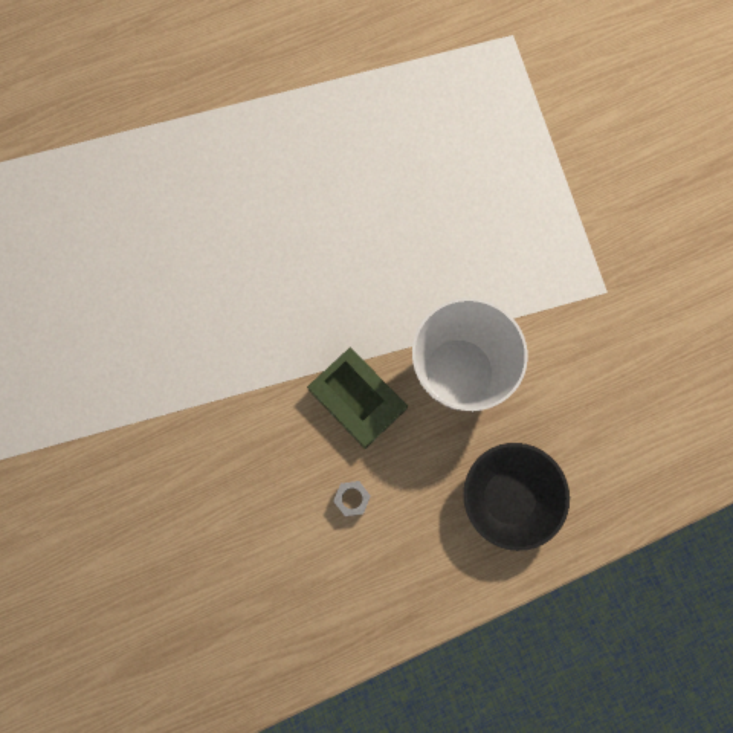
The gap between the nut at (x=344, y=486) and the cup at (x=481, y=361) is 88 millimetres.
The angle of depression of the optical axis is 78°.
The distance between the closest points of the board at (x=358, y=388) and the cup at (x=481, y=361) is 20 millimetres.
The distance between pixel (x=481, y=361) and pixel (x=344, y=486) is 154 millimetres.
